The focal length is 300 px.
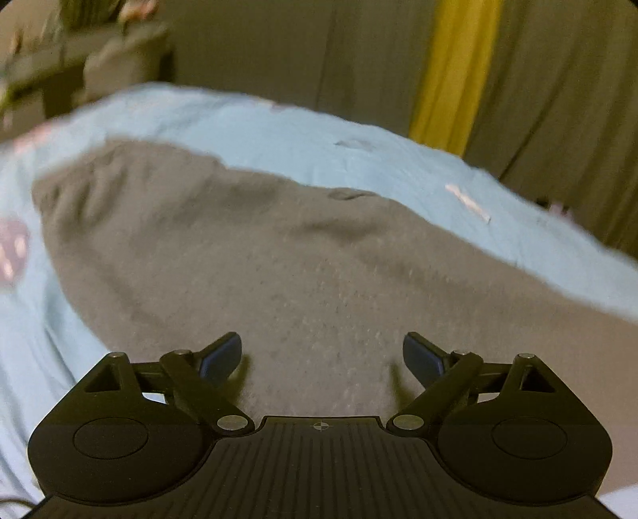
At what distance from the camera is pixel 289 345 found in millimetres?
165

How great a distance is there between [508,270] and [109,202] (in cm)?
37.2

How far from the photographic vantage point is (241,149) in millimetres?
372

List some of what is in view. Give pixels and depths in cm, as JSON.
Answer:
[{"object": "light blue bed sheet", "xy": [298, 136], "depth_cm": 42.8}, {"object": "grey pants", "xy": [278, 260], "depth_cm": 21.0}, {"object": "yellow strip", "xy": [454, 72], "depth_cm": 87.7}]

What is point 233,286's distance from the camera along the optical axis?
0.187m

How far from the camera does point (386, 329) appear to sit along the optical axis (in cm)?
18.5

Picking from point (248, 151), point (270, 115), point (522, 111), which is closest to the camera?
point (248, 151)

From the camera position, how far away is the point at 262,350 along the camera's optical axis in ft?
0.524

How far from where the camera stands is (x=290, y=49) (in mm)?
1071

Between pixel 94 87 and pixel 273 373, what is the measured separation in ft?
5.249

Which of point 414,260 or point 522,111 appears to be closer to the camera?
point 414,260

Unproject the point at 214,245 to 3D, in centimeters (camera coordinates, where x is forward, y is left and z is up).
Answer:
(20.7, 7.7, 1.4)

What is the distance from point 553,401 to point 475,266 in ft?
0.700

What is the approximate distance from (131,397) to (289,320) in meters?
0.120

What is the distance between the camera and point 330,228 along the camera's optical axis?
0.777ft

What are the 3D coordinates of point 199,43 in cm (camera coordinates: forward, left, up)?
(115.0, 64.5, 116.0)

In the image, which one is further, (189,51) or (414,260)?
(189,51)

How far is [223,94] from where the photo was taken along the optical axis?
1.606 feet
